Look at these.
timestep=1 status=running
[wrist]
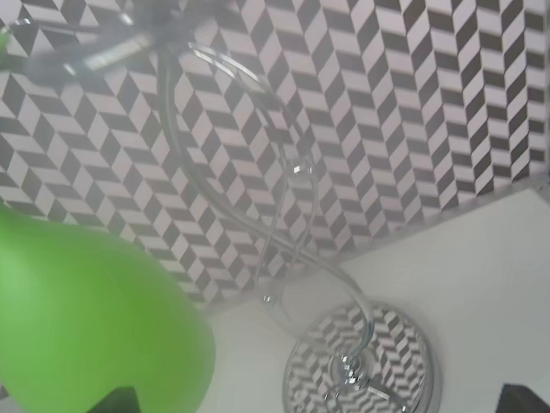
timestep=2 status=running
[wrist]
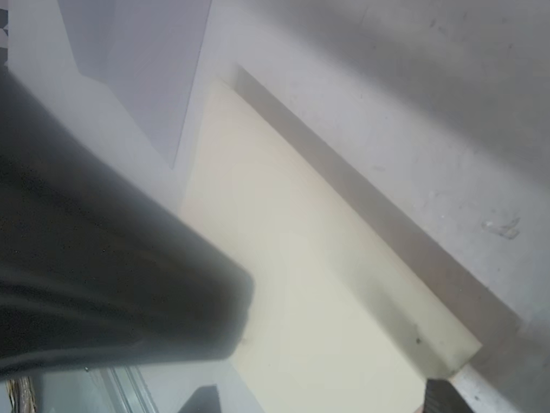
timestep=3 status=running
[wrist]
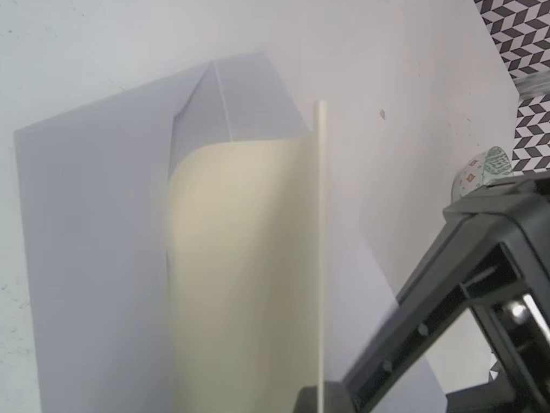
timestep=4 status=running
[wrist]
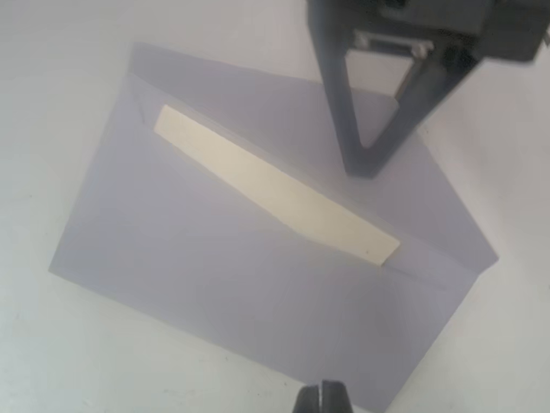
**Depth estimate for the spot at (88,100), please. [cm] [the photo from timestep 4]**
Approximately 24.1 cm.

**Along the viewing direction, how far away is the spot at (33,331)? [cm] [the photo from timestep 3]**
Approximately 19.9 cm.

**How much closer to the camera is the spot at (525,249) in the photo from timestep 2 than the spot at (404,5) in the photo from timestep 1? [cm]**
24.6 cm.

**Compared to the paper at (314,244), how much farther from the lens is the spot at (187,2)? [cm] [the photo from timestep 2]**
Approximately 3.7 cm.

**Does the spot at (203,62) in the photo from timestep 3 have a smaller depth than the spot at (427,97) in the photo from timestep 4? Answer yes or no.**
No.

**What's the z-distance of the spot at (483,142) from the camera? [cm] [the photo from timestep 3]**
Approximately 70.8 cm.

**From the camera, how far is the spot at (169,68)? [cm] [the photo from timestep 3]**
Approximately 25.7 cm.

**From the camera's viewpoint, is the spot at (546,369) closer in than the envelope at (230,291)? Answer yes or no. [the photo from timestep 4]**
No.

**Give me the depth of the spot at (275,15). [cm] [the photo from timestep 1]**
Approximately 33.3 cm.

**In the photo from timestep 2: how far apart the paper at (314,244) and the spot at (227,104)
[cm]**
Approximately 7.0 cm.

